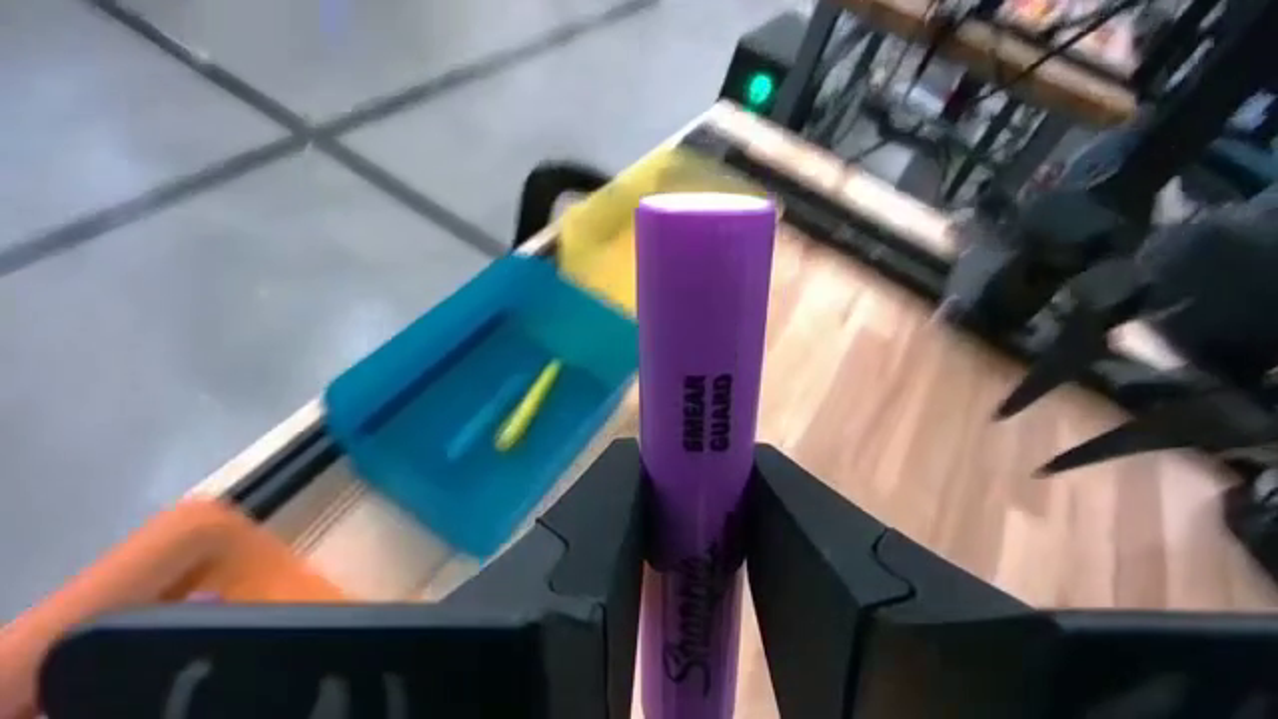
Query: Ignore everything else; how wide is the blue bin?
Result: around 13.7 cm
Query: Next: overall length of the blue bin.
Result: around 19.2 cm
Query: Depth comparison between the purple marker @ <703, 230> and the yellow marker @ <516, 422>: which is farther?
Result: the yellow marker
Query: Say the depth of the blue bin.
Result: around 45.1 cm
